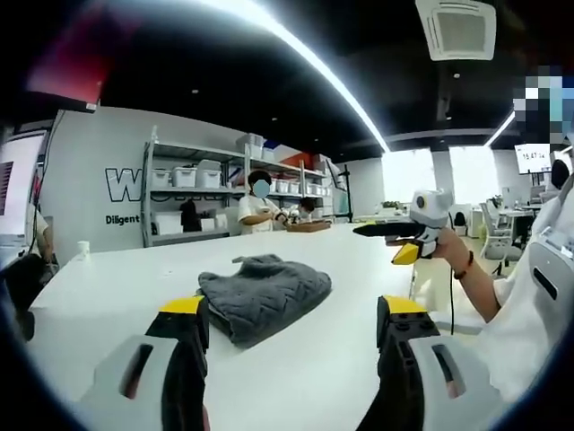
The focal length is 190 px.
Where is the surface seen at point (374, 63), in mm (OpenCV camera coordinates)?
(1173, -2103, 1815)

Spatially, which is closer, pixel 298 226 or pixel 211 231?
pixel 298 226

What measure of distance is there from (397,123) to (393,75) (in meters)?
1.845

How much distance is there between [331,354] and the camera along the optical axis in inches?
7.05

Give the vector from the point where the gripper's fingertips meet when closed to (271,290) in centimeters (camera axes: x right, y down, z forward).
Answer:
(-2.7, 6.6, 15.1)

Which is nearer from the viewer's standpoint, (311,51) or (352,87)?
(311,51)

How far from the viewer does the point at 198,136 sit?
107.37 inches

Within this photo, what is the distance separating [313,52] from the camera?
1.385m

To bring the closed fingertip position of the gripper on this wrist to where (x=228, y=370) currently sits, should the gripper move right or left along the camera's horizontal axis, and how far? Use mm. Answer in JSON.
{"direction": "left", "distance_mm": 66}

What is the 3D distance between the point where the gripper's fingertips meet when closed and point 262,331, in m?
0.153

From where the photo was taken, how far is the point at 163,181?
1933 millimetres

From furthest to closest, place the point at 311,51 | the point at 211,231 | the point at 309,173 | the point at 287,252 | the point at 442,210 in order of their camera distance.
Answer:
the point at 309,173 → the point at 211,231 → the point at 311,51 → the point at 287,252 → the point at 442,210

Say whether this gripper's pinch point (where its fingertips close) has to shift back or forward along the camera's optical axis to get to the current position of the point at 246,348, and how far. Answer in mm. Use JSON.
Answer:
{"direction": "forward", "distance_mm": 70}

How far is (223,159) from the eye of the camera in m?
2.826

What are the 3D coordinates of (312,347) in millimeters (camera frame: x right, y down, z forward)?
(28, 168, 196)

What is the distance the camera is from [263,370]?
0.155 metres

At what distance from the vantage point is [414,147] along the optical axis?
446.0cm

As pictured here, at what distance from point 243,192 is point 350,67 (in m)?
2.482

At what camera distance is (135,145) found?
1.880m

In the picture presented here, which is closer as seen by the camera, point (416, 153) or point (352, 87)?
point (352, 87)

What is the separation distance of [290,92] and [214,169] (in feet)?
5.510

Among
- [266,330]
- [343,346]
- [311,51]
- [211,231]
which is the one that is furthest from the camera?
[211,231]

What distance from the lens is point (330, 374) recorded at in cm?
14.3

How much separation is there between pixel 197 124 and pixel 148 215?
1.868 meters

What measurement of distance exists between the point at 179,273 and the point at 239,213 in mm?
1318

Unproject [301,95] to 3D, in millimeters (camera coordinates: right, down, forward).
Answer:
(190, -1948, 2678)

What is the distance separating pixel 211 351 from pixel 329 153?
586.5cm
